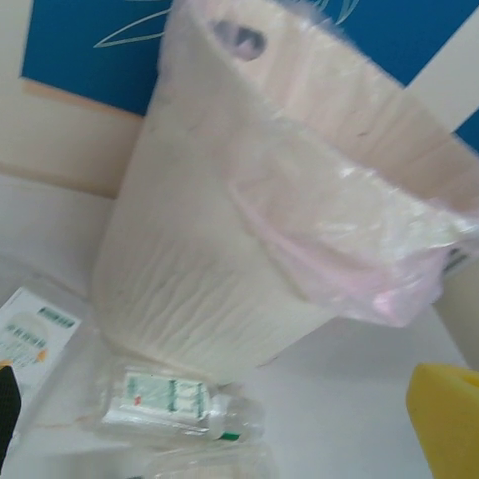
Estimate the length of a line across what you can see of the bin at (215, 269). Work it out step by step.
Physical size ≈ 29.9 cm
Edges: (274, 356), (364, 55)
Size in the image = sqrt((364 - 274)^2 + (356 - 55)^2) = 314 px
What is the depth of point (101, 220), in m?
0.494
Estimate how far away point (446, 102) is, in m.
0.504
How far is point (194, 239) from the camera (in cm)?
25.2
